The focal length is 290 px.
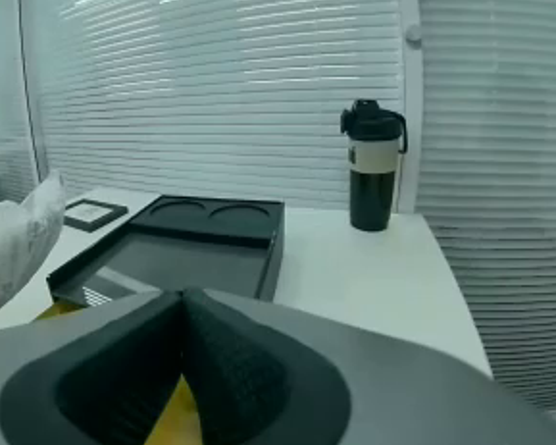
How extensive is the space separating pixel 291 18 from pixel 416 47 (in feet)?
0.755

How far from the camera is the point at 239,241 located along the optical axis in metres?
0.345

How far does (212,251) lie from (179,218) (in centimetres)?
7.9

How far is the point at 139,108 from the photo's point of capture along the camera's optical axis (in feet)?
1.952

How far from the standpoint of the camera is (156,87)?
563 millimetres

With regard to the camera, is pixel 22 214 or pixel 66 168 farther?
pixel 66 168

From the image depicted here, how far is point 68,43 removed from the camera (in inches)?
21.48

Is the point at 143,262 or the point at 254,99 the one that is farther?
the point at 254,99

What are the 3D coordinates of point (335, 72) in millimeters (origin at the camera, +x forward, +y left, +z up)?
(496, -117, 264)

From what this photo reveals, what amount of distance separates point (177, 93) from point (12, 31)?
2.344ft

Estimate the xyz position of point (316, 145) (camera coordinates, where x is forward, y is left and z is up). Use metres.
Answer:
(0.560, -0.078, 0.144)

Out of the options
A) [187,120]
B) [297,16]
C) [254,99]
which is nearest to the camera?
[297,16]

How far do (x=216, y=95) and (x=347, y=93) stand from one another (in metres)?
0.260

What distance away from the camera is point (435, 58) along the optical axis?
457 millimetres

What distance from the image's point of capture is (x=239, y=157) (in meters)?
0.599

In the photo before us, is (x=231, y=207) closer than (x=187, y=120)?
Yes

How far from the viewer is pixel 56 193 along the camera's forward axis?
15.4cm

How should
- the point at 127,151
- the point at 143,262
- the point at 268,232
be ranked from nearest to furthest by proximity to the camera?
the point at 143,262 → the point at 268,232 → the point at 127,151

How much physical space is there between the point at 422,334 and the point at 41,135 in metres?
1.051

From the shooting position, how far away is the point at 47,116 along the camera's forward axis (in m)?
0.663

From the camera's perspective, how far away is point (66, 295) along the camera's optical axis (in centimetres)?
23.3

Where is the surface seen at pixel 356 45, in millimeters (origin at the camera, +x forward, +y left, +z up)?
(468, -158, 303)

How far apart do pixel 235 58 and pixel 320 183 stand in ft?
0.991
